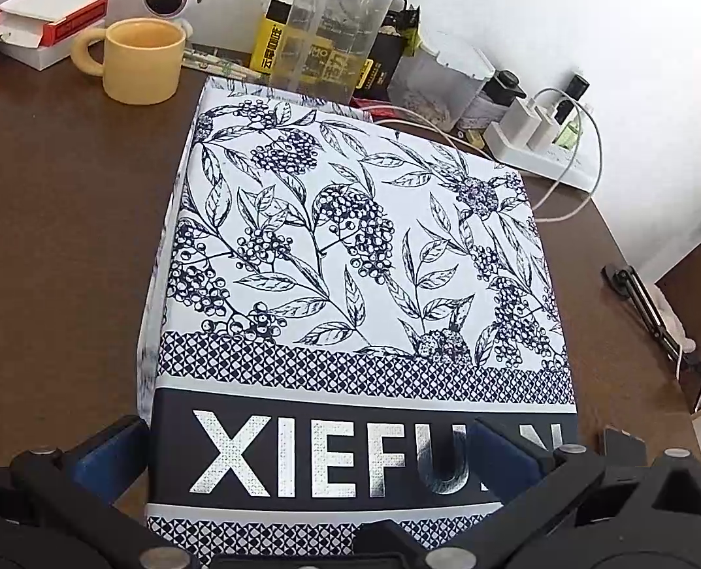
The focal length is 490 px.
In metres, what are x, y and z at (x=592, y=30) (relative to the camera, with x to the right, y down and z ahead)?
(0.396, -0.407, 0.640)

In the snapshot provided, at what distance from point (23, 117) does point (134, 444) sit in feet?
1.56

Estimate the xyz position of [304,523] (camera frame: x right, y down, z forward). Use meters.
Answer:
(-0.010, 0.059, 0.110)

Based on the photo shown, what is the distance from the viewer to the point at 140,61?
0.44 m

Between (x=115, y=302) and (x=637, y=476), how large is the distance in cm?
34.7

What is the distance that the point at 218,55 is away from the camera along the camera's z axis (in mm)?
605

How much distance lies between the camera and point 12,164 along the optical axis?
1.223 ft

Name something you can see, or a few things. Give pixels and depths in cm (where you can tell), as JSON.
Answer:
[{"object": "yellow mug", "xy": [140, 61], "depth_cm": 44.0}, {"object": "patterned box", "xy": [362, 289]}]

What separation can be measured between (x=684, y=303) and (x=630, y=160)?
408mm

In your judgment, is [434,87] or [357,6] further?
[434,87]

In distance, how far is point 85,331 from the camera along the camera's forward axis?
0.31 metres

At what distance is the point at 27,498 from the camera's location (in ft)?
0.23

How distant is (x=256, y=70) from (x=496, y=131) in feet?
1.15

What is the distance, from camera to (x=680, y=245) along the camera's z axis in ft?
3.45

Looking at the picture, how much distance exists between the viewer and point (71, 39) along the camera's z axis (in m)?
0.48

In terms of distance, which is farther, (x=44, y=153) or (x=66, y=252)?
(x=44, y=153)

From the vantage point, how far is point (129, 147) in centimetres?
43.8

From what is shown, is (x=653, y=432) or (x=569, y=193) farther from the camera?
(x=569, y=193)
